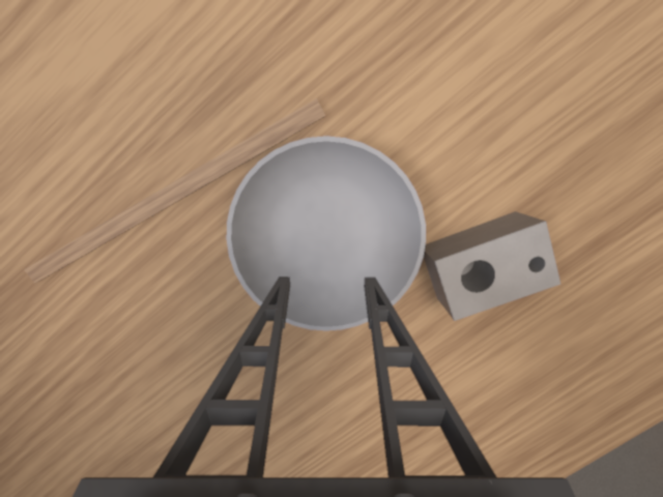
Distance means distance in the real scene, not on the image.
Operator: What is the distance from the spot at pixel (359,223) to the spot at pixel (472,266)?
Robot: Approx. 0.092 m.
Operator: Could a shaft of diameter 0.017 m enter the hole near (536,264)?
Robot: No.
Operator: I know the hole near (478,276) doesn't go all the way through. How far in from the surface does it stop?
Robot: Approx. 0.035 m.
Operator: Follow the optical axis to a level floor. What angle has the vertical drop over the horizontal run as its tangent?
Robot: Approx. 75 degrees.
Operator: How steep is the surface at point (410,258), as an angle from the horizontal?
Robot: Approx. 61 degrees.
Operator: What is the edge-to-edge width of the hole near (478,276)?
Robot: Approx. 0.023 m.
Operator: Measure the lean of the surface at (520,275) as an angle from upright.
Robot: Approx. 90 degrees.
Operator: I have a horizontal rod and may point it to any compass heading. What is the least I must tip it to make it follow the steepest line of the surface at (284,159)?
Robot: Approx. 58 degrees.
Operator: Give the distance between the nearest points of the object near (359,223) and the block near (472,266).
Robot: Approx. 0.006 m.
